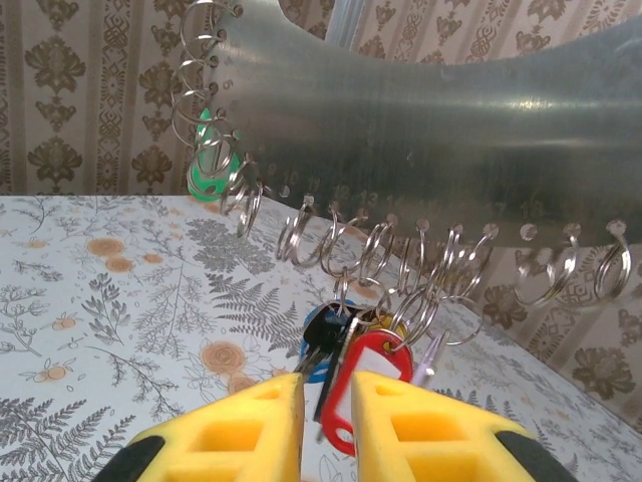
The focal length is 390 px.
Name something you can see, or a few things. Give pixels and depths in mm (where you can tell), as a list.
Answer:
- green tag [209,173]
- red tag [343,399]: 131 mm

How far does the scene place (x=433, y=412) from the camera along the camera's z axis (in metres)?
0.071

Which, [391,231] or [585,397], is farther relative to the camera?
[585,397]

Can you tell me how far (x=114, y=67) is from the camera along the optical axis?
1.884 ft

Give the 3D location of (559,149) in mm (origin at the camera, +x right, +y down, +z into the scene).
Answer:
(58, -23, 96)

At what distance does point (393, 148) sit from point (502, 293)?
1.790 feet

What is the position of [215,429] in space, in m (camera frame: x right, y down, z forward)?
(-0.020, 0.034, 0.070)

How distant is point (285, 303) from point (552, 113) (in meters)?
0.400

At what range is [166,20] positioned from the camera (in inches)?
23.02

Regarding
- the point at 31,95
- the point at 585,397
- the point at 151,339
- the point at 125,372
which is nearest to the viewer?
the point at 125,372

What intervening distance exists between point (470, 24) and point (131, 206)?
0.579 m

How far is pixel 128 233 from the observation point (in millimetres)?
503

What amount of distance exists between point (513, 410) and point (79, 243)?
1.703ft

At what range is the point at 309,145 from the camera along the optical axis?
0.408 feet

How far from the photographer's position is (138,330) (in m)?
0.361

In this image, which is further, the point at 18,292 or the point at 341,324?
the point at 18,292

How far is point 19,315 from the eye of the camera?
337mm

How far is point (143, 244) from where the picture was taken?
1.605 ft
